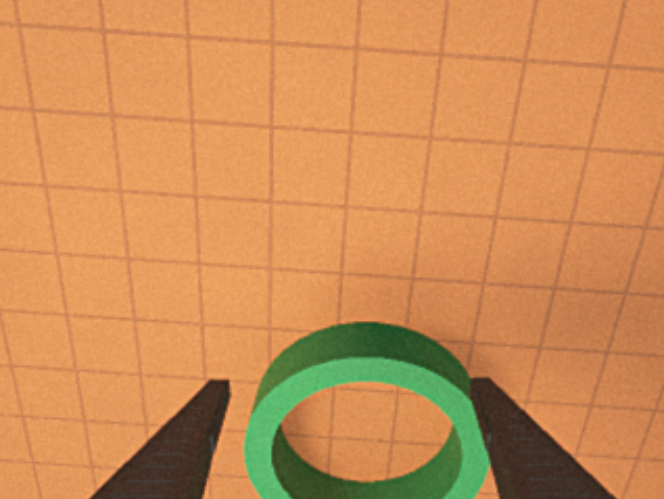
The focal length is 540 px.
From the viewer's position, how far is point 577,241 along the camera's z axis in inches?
7.86

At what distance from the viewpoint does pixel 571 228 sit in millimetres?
198

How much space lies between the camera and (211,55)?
17.9 centimetres

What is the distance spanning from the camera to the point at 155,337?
22.8 centimetres

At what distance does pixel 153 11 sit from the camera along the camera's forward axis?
174mm

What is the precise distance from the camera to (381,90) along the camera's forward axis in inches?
7.12

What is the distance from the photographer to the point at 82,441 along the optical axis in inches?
10.01

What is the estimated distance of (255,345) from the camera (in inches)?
8.94

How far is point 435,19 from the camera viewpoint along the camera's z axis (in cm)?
17.1
